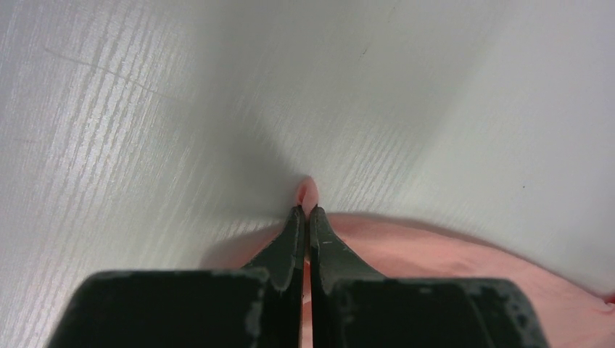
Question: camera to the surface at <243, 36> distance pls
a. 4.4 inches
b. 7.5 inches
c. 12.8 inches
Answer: a. 4.4 inches

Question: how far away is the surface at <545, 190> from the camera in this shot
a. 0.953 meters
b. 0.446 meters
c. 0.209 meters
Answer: c. 0.209 meters

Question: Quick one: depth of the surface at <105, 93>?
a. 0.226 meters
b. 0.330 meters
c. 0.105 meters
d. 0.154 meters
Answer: c. 0.105 meters

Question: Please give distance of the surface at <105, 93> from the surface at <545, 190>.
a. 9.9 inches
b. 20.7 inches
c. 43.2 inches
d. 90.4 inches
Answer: a. 9.9 inches

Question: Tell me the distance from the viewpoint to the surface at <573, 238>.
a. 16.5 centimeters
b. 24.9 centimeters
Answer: b. 24.9 centimeters

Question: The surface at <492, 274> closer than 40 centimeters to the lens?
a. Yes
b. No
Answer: a. Yes

